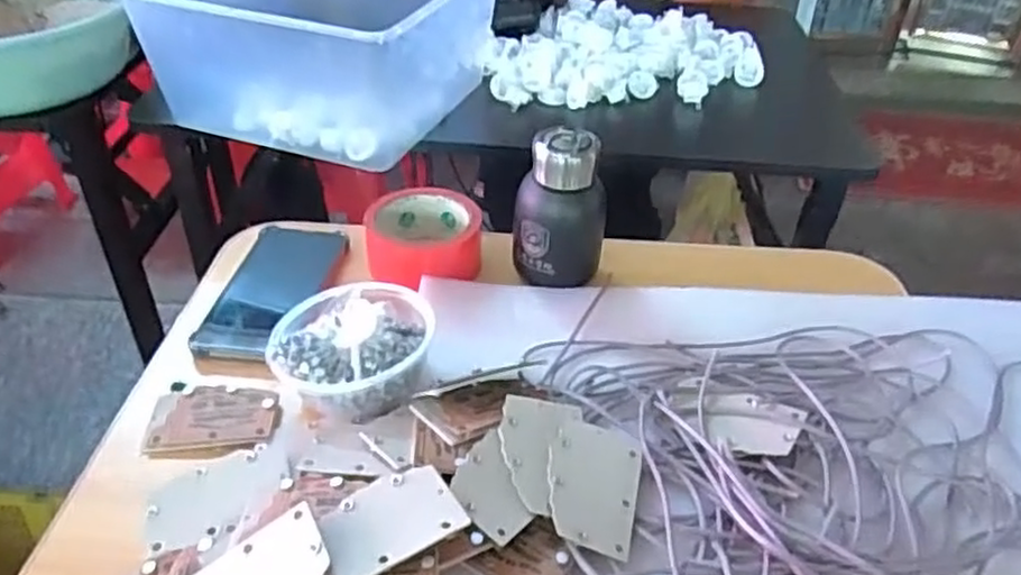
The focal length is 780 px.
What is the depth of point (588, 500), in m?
0.46
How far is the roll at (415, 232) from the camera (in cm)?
67.5
